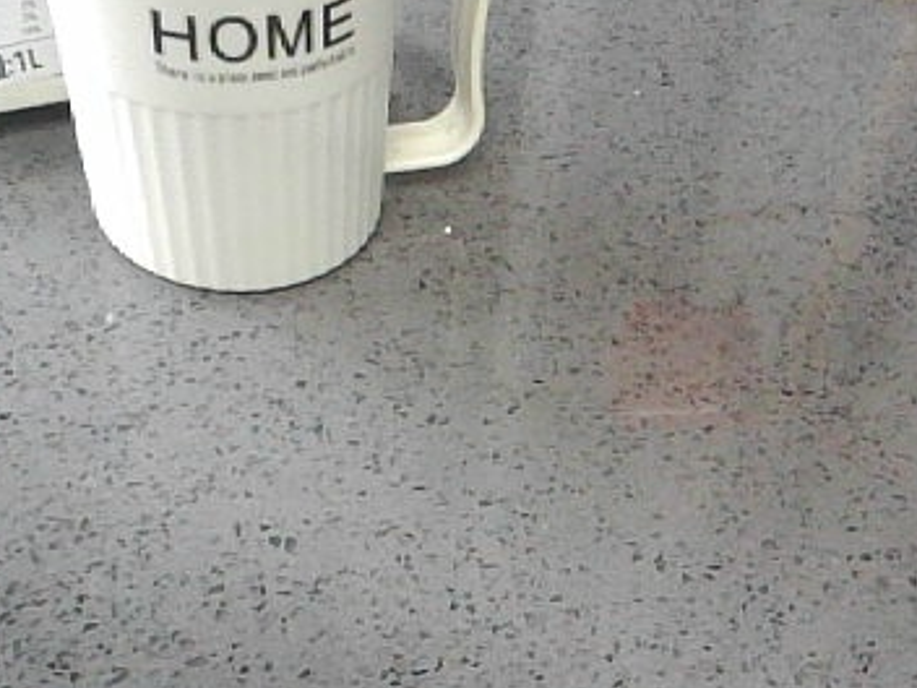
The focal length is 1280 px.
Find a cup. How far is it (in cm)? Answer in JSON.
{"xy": [243, 87], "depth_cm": 28.3}
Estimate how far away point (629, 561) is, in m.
0.287
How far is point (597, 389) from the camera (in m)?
0.322
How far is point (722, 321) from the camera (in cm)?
34.4
